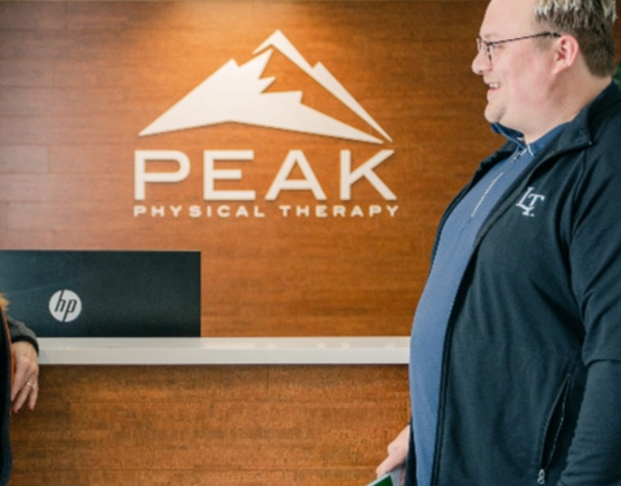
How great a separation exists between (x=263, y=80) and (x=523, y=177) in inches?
184

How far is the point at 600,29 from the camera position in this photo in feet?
4.87

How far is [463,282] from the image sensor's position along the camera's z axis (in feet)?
4.81

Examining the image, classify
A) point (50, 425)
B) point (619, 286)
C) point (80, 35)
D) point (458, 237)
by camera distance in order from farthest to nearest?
point (80, 35), point (50, 425), point (458, 237), point (619, 286)

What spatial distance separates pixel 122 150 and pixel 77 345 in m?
4.07

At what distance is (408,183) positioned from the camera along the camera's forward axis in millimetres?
6097

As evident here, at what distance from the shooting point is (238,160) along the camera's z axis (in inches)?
236

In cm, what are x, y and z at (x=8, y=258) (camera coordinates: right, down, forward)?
(-71, 3, 219)

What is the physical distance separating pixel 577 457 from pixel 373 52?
16.3 feet

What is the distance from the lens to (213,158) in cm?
599

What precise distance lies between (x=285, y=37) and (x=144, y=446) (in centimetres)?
433

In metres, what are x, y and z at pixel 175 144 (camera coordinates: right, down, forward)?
(-0.85, -0.62, 5.99)

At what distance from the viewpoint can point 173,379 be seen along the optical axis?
2032 millimetres

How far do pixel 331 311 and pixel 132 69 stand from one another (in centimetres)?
197

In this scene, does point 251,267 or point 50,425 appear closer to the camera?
point 50,425

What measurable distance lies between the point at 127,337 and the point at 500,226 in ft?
3.60

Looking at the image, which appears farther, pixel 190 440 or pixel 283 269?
pixel 283 269

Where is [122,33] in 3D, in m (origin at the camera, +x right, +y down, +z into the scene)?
(-1.19, -1.32, 5.95)

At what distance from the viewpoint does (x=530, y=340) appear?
1.39 meters

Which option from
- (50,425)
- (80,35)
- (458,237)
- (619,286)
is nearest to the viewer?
(619,286)

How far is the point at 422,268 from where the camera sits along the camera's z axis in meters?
6.11

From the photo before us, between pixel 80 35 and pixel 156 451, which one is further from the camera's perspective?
pixel 80 35

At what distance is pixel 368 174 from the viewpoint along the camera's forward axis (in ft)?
19.9
